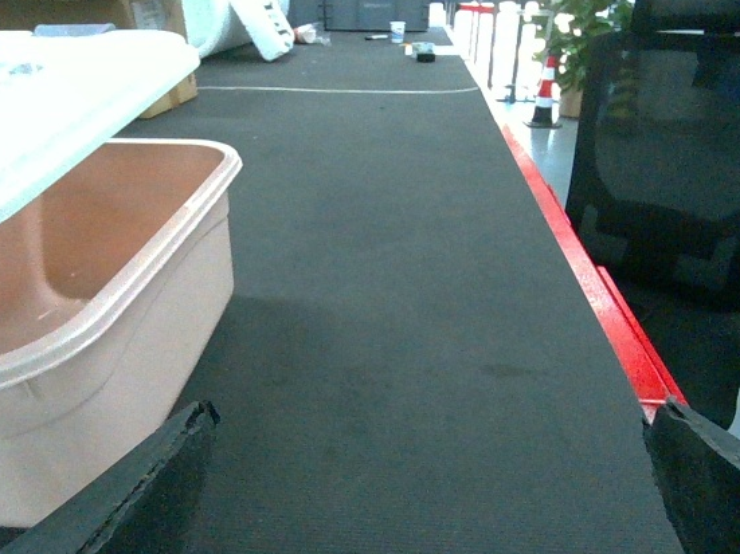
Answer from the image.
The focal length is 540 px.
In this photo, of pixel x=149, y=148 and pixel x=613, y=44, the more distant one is pixel x=613, y=44.
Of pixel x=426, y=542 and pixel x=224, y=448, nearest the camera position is pixel x=426, y=542.
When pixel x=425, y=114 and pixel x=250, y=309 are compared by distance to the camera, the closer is pixel x=250, y=309.
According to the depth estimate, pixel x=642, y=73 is 120 centimetres from the camera.
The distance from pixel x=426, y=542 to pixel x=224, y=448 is 15 centimetres.
